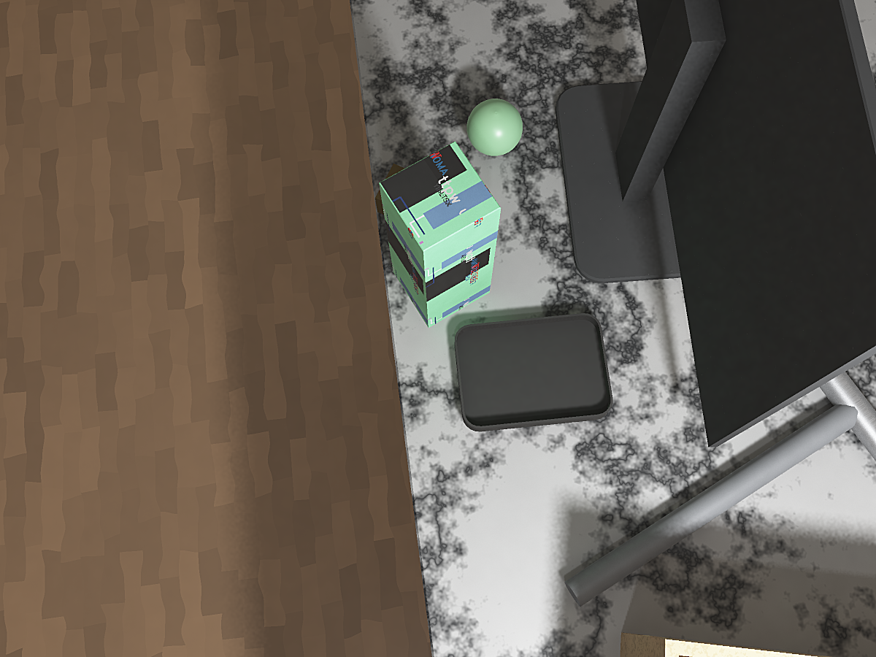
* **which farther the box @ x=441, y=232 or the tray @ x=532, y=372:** tray
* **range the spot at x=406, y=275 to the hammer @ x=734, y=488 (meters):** 0.353
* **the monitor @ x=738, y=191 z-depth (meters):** 0.655
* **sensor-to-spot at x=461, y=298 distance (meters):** 0.858
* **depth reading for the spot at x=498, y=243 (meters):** 0.910
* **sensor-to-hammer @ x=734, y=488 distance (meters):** 0.811
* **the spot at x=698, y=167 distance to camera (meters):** 0.744
